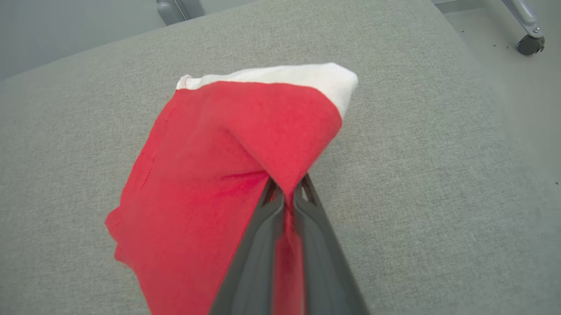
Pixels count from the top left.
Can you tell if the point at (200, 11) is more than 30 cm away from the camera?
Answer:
Yes.
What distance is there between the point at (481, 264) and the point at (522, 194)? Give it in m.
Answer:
0.070
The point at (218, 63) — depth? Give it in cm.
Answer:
23.7
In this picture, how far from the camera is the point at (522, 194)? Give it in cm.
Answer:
16.7
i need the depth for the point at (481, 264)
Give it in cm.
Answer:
15.2
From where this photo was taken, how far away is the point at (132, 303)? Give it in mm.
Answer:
167
